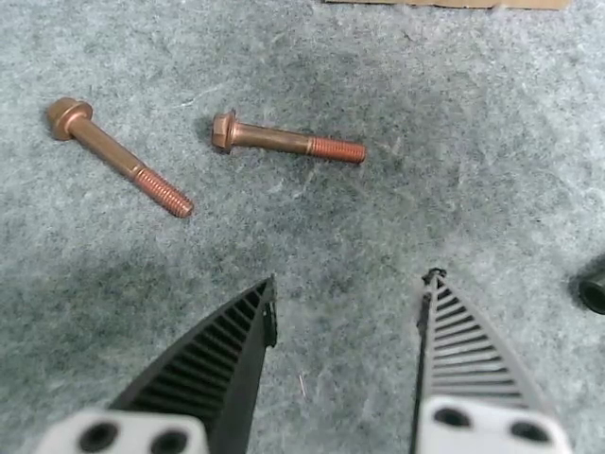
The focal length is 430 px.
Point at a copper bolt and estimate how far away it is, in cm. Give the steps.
Position in the image: (70, 115)
Edges: (50, 107), (177, 189)
Size in pixels = √((177 - 50)² + (189 - 107)²) = 151 px
True size ≈ 6.9 cm
Distance from the camera = focal length · true size / size in pixels = 430 · 6.9 / 151 = 19.6 cm
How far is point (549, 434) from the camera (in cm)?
7.2
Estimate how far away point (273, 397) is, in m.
0.179
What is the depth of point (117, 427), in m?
0.075
